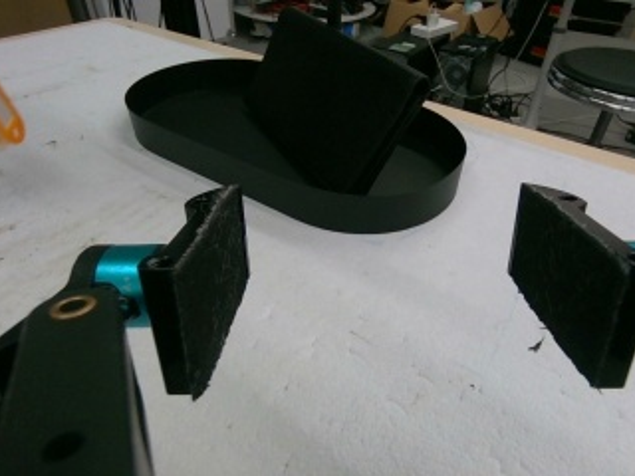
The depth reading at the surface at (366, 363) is 199 mm.
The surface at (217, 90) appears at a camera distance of 444 mm.
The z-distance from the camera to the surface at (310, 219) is 276 mm.
